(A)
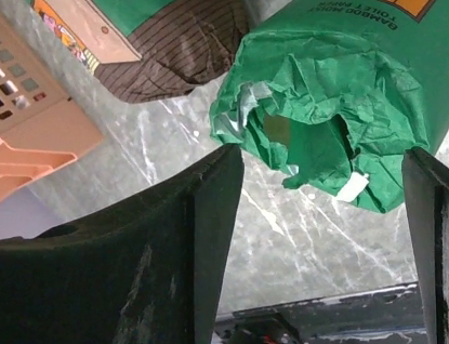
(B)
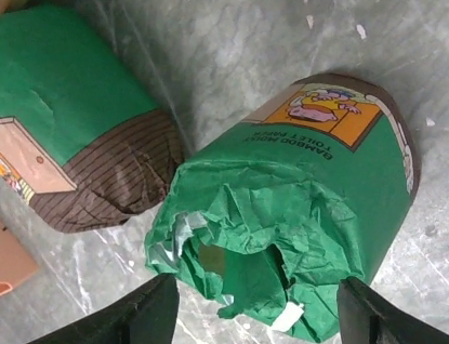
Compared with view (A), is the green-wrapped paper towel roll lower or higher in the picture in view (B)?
Lower.
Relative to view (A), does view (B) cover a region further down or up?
Up.
